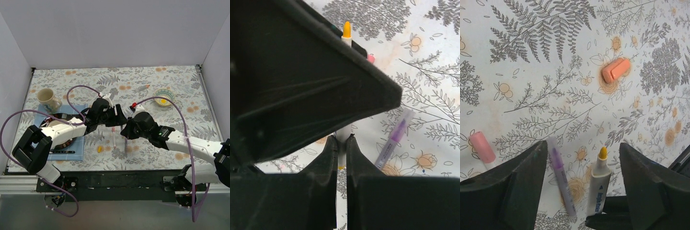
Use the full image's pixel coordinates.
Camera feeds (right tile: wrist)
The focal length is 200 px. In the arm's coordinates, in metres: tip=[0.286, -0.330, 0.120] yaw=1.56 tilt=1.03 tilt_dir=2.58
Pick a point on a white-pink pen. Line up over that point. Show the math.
White-pink pen: pixel (482, 147)
Spot straight below the gripper: (527, 133)
Error right in the image: about -0.049 m
Error up in the image: about -0.009 m
Image right, in the arm's axes = (cos(yaw), sin(yaw)) = (cos(1.56), sin(1.56)) = (0.011, 1.000)
Image up, in the arm's axes = (-sin(yaw), cos(yaw)) = (-1.000, 0.011)
Move = error right * image right + error up * image up = -0.049 * (0.011, 1.000) + (-0.009) * (-1.000, 0.011) = (0.008, -0.049) m
Target = tip + move = (0.286, -0.330) + (0.008, -0.049) = (0.294, -0.379) m
Length of the move = sqrt(0.008^2 + (-0.049)^2) = 0.050 m
Already lined up (within 0.02 m)? 0.050 >= 0.02, so no
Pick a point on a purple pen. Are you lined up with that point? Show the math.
Purple pen: pixel (559, 176)
Spot straight below the gripper: (527, 133)
Error right in the image: about 0.042 m
Error up in the image: about -0.058 m
Image right, in the arm's axes = (cos(yaw), sin(yaw)) = (cos(1.56), sin(1.56)) = (0.011, 1.000)
Image up, in the arm's axes = (-sin(yaw), cos(yaw)) = (-1.000, 0.011)
Move = error right * image right + error up * image up = 0.042 * (0.011, 1.000) + (-0.058) * (-1.000, 0.011) = (0.058, 0.041) m
Target = tip + move = (0.286, -0.330) + (0.058, 0.041) = (0.344, -0.289) m
Length of the move = sqrt(0.058^2 + 0.041^2) = 0.071 m
Lined up (within 0.02 m)? 0.071 >= 0.02, so no
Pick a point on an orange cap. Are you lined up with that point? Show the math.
Orange cap: pixel (615, 70)
Spot straight below the gripper: (527, 133)
Error right in the image: about 0.122 m
Error up in the image: about 0.083 m
Image right, in the arm's axes = (cos(yaw), sin(yaw)) = (cos(1.56), sin(1.56)) = (0.011, 1.000)
Image up, in the arm's axes = (-sin(yaw), cos(yaw)) = (-1.000, 0.011)
Move = error right * image right + error up * image up = 0.122 * (0.011, 1.000) + 0.083 * (-1.000, 0.011) = (-0.082, 0.123) m
Target = tip + move = (0.286, -0.330) + (-0.082, 0.123) = (0.204, -0.207) m
Length of the move = sqrt((-0.082)^2 + 0.123^2) = 0.148 m
Lined up (within 0.02 m)? 0.148 >= 0.02, so no
